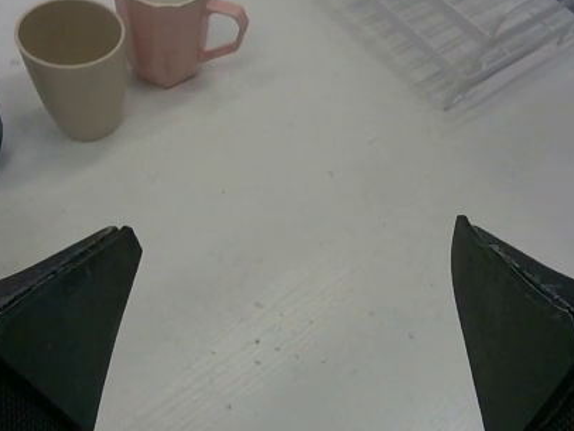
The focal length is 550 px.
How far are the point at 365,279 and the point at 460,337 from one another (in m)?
0.090

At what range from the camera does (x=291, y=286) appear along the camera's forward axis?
0.451 metres

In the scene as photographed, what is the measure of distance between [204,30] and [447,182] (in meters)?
0.269

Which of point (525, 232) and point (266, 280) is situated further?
point (525, 232)

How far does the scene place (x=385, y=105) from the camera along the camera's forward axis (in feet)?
1.855

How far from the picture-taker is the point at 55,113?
1.479 ft

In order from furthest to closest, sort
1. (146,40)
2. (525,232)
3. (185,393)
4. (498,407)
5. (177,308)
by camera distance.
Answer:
(525,232) > (146,40) > (177,308) > (185,393) > (498,407)

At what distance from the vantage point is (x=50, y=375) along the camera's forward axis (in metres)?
0.111

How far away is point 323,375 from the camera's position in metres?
0.420

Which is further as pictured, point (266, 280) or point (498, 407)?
point (266, 280)

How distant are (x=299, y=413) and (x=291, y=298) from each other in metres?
0.086

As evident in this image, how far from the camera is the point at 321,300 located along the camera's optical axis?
17.69 inches

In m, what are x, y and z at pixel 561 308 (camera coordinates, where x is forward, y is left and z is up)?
(0.089, -0.045, -0.015)

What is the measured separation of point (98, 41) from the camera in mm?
456

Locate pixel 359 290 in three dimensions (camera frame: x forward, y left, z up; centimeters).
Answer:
(45.8, -6.0, -6.1)

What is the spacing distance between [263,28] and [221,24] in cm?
4.6

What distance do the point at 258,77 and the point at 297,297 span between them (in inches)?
9.37

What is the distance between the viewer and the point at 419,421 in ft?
1.354

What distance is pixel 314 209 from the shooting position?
490 millimetres

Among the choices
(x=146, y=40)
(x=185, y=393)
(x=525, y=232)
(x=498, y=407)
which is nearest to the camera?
(x=498, y=407)

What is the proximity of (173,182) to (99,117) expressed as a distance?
81 millimetres

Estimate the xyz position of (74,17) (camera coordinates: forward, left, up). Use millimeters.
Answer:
(440, 171, 159)
